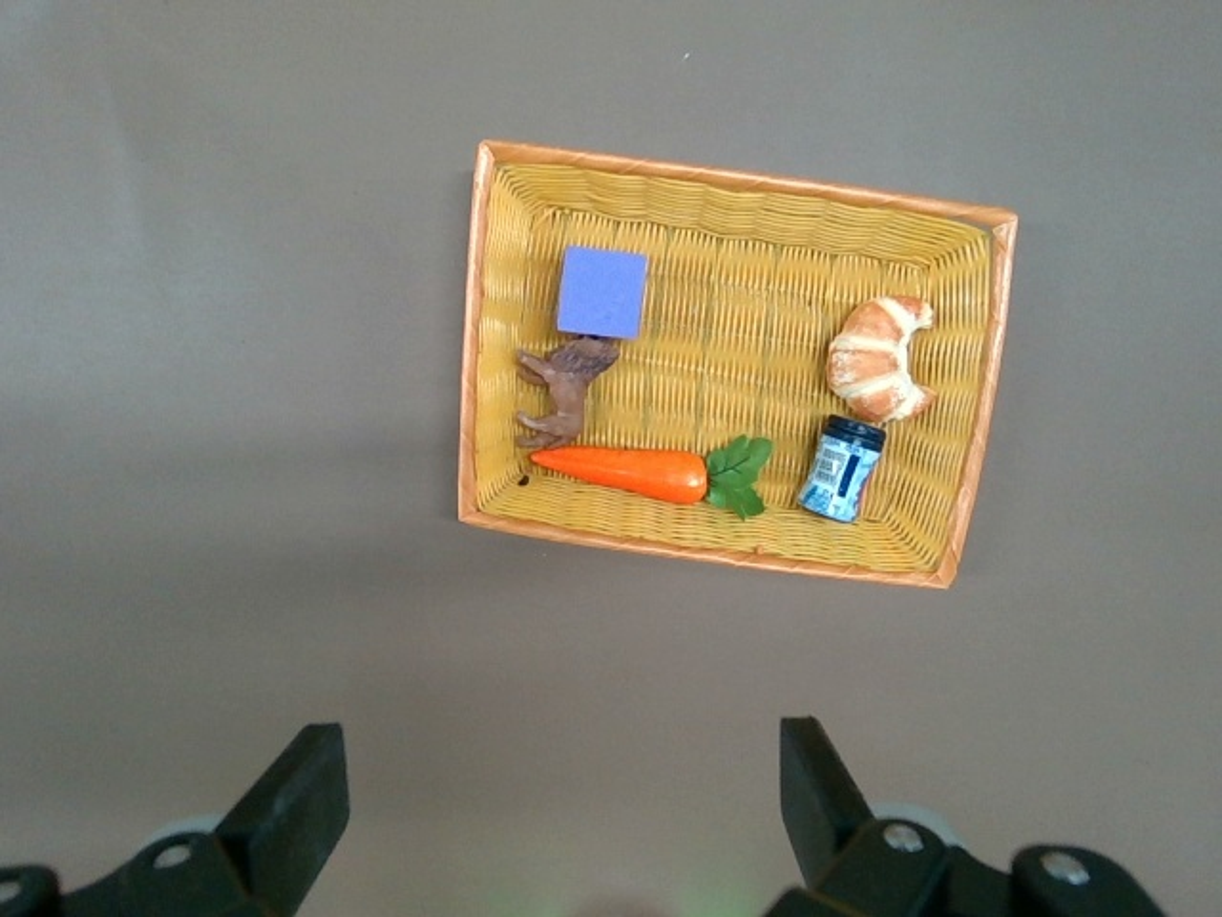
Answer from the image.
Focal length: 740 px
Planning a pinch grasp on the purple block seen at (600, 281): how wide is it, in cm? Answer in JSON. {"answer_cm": 5.9}
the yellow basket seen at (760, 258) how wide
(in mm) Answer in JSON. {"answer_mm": 392}
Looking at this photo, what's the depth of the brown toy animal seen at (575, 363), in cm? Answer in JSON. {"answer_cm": 57.8}
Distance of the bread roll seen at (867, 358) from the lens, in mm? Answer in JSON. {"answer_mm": 562}
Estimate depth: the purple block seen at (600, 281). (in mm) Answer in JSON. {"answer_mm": 534}
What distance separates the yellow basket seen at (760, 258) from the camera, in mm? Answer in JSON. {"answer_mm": 588}
